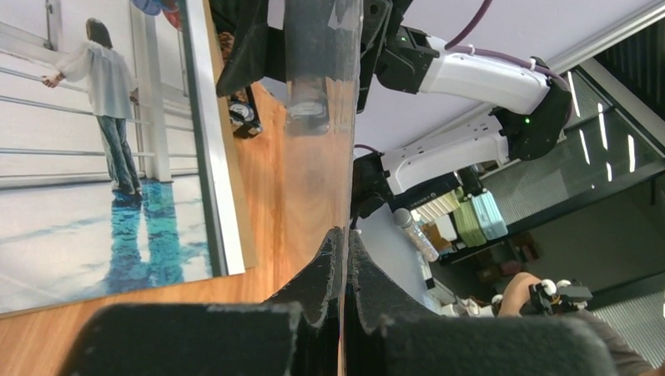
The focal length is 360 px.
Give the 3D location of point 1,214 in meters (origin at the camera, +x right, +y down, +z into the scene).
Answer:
(-0.225, 0.018, 0.253)

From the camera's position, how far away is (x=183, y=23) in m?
0.47

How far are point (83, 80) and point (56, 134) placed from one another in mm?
64

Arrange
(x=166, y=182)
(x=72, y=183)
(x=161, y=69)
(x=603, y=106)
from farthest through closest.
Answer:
(x=603, y=106) > (x=161, y=69) > (x=166, y=182) > (x=72, y=183)

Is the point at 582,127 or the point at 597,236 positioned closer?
the point at 597,236

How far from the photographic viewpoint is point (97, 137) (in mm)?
328

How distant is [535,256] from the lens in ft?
13.91

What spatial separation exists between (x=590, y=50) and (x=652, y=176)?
3760 mm

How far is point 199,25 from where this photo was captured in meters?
0.49

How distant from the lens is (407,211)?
99.5 centimetres

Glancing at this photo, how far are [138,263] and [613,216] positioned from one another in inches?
182.13

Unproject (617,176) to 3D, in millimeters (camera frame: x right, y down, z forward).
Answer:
(3034, -125, 3673)

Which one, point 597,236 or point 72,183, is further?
point 597,236

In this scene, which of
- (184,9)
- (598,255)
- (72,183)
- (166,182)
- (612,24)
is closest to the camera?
(72,183)

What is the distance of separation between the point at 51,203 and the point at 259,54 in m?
0.21

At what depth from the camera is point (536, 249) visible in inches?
158.61

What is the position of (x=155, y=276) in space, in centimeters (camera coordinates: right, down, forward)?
(-16.2, 8.1, 33.4)

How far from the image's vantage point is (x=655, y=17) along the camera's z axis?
726 millimetres

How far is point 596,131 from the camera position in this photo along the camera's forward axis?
4004 millimetres

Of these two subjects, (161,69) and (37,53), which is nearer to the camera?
(37,53)

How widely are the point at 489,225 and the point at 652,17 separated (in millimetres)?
3246

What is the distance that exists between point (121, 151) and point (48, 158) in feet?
0.20

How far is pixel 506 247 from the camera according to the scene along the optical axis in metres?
4.99
